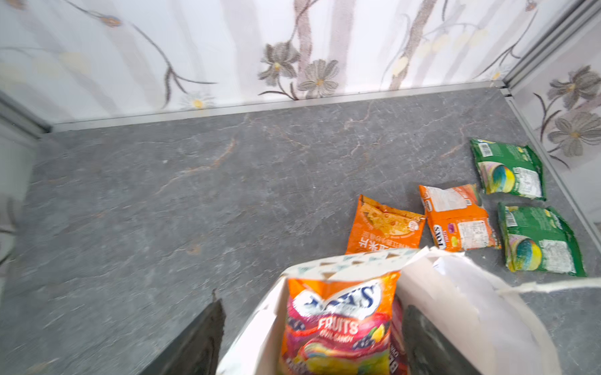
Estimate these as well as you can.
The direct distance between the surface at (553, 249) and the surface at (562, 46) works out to 0.486 m.
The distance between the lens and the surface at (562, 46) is 0.523 m.
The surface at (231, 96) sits 0.531 m from the camera.
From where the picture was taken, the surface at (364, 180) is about 0.476 m away.
